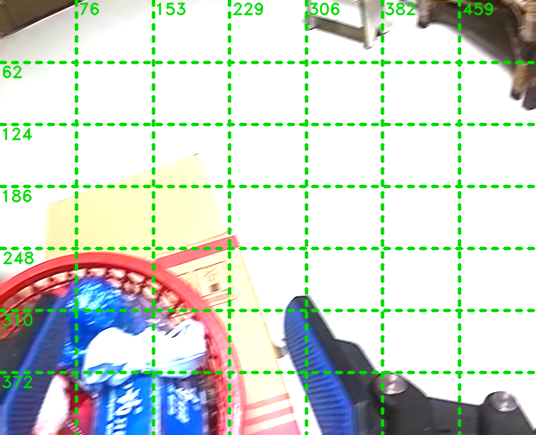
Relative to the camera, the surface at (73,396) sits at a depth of 12.2 inches.
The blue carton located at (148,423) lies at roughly 8.5 inches from the camera.
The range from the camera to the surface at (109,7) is 77.0 inches.
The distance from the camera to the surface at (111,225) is 18.8 inches.
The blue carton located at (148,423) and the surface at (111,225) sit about 12.2 inches from each other.
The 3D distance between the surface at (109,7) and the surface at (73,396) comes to 87.4 inches.
